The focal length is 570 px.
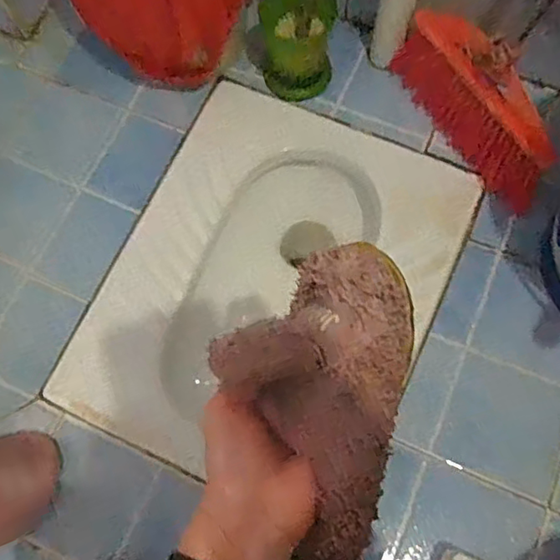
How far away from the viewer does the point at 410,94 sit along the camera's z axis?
873mm

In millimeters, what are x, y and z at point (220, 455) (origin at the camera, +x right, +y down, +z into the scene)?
(-32, 92, 300)

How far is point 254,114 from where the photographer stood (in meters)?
0.880

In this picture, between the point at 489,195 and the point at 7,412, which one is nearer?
the point at 7,412

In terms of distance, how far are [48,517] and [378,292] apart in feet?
1.901

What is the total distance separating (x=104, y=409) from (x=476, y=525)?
1.587 ft

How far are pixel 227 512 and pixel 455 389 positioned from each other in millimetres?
533

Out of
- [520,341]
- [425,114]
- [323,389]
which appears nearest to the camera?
[323,389]

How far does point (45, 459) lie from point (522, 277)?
67.6cm

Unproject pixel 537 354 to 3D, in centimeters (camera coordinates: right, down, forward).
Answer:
(34.1, 9.9, 76.8)

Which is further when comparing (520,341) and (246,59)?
(246,59)

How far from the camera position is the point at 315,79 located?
34.72 inches

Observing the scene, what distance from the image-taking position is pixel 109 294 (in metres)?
0.793

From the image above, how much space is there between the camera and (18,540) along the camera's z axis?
0.680m

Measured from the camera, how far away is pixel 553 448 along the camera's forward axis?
2.376ft

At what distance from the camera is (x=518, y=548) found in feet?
2.210

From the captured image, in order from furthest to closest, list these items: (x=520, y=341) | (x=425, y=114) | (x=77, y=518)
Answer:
(x=425, y=114)
(x=520, y=341)
(x=77, y=518)

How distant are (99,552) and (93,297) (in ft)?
1.075

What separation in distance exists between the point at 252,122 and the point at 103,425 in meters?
0.487

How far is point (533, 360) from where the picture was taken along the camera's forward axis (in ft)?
2.515

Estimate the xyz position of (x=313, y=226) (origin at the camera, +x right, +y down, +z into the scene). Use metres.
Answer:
(0.056, -0.092, 0.982)

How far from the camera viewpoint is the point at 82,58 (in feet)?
3.030

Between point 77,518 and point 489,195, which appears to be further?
point 489,195
